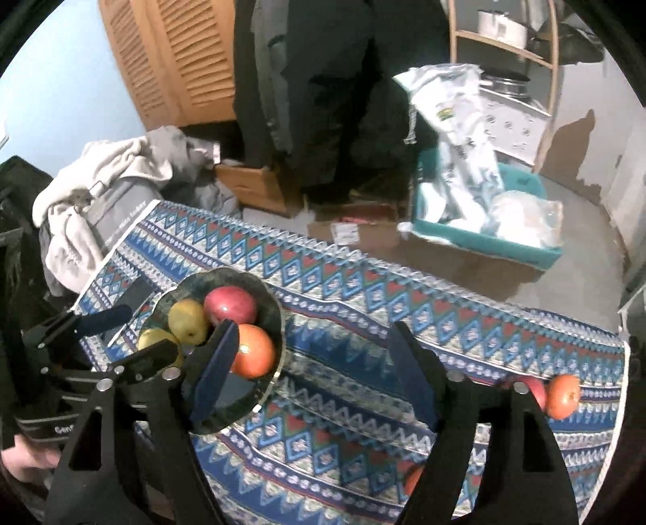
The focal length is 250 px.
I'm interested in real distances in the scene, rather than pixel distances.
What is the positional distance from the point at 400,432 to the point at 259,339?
0.201m

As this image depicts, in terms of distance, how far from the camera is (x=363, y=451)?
8.53 inches

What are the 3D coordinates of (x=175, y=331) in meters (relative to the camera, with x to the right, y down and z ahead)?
(-0.190, 0.097, 0.299)

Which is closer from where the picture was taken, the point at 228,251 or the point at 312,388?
the point at 312,388

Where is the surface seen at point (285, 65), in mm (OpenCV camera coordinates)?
(-55, -397, 389)

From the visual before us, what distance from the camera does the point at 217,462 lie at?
0.217 metres

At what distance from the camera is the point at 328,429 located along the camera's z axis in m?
0.233

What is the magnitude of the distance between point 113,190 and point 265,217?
0.629m

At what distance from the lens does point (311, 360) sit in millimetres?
274

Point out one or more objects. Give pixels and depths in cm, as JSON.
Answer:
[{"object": "patterned blue tablecloth", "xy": [343, 323], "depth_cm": 29.5}, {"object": "bowl", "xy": [279, 319], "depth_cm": 28.6}]

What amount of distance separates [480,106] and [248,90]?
21.55 inches

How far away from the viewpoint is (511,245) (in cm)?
36.0

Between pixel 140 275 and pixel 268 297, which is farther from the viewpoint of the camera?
pixel 140 275

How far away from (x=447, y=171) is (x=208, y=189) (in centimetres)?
84.3

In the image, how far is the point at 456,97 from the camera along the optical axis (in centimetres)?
36.5

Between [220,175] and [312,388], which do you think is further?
[220,175]

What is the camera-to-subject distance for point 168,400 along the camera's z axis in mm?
53

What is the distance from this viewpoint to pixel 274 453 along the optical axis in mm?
211
